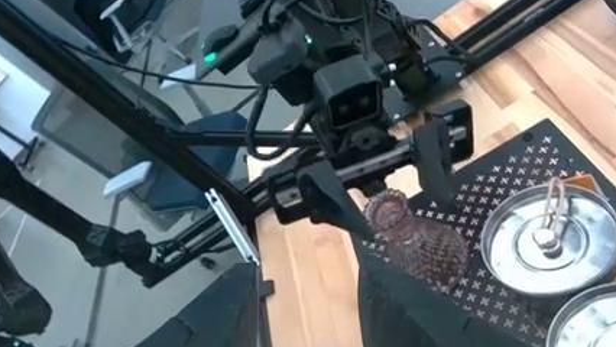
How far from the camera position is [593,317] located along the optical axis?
0.833ft

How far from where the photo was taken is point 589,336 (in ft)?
0.823

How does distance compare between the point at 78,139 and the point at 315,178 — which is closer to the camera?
the point at 315,178

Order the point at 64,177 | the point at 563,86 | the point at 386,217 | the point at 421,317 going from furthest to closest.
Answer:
the point at 64,177 → the point at 563,86 → the point at 386,217 → the point at 421,317

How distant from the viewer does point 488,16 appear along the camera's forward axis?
77.3 cm

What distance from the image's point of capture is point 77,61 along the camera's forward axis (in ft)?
2.161

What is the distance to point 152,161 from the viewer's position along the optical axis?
2.010 meters

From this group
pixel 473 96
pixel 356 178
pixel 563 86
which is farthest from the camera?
pixel 473 96

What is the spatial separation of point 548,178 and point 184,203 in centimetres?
175.1

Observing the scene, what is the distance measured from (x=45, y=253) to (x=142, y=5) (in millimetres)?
2636

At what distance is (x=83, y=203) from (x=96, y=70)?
10.476ft

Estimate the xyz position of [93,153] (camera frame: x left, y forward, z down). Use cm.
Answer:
(98.1, 205.4, -9.0)

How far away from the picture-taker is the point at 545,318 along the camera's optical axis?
0.311 m

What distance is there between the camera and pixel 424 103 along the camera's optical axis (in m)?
0.756

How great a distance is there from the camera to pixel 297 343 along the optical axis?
636 mm

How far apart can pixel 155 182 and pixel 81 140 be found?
1.238ft

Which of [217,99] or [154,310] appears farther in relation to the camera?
[217,99]

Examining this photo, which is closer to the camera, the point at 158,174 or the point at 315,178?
the point at 315,178

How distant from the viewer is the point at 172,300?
2285 millimetres

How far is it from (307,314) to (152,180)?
151.9 centimetres

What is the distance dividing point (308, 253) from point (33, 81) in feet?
17.420

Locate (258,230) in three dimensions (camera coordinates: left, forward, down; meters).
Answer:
(0.092, 0.835, 0.103)

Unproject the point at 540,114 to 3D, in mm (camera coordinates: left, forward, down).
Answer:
(-294, 628, -74)
